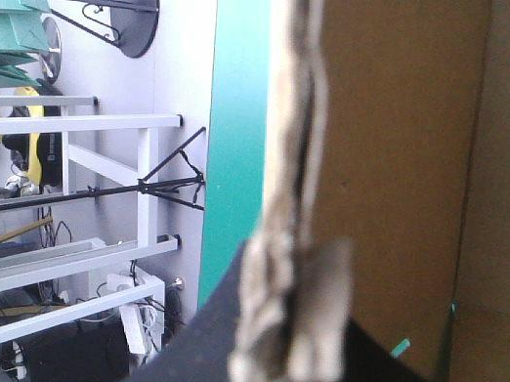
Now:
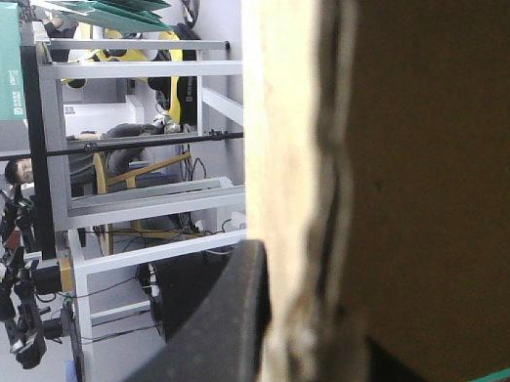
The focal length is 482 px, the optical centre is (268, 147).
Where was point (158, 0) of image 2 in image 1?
[24, 55]
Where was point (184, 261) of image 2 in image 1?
[54, 334]
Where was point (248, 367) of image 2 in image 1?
on the gripper
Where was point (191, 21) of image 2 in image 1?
[52, 77]
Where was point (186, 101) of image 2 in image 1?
[47, 160]
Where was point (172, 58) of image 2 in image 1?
[31, 114]
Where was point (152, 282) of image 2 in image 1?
[18, 363]
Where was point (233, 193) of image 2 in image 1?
[109, 253]
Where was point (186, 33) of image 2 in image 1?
[46, 89]
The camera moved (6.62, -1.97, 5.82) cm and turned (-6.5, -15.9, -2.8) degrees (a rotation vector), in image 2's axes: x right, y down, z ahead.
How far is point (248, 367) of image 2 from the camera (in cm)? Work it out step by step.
Same point in image 1: it moves with the camera, so can't triangulate
Estimated depth ≈ 6.7 cm
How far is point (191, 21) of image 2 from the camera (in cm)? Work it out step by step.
Same point in image 1: (52, 77)
Lens distortion: small
Without the rotation = (52, 77) rotated by (6.5, 15.9, 2.8) degrees = (200, 21)
Disparity in x = 200 − 191 = 9 px, too small to triangulate
Estimated depth ≈ 344.7 cm
